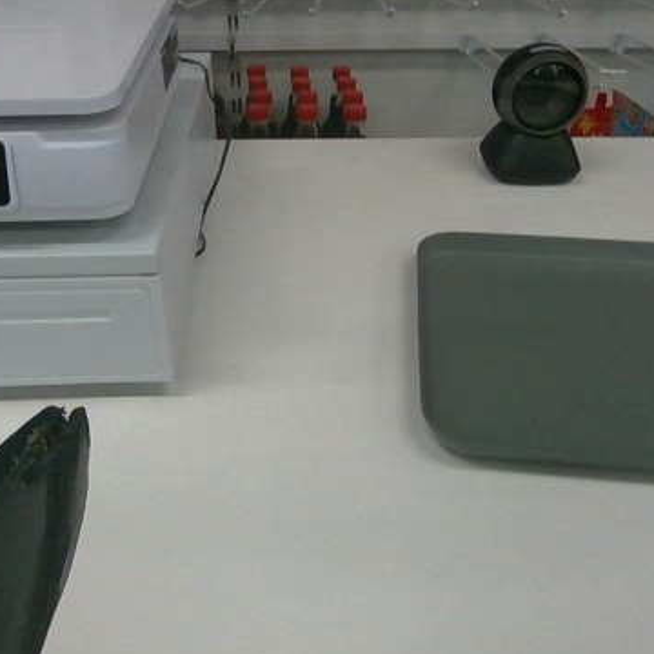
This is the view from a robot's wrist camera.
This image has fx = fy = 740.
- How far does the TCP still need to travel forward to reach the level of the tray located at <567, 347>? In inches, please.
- Around 13 inches to go.
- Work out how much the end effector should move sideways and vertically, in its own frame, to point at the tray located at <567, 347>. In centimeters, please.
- Shift 17 centimeters right and 24 centimeters down.
